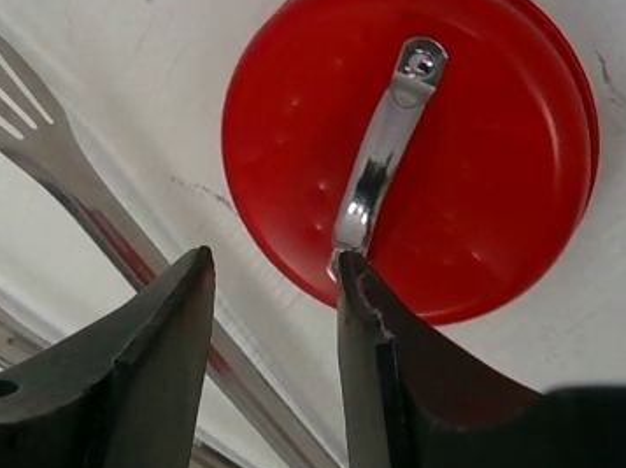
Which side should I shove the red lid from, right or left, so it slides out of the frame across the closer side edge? Left.
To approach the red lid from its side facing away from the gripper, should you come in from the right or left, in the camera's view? Right.
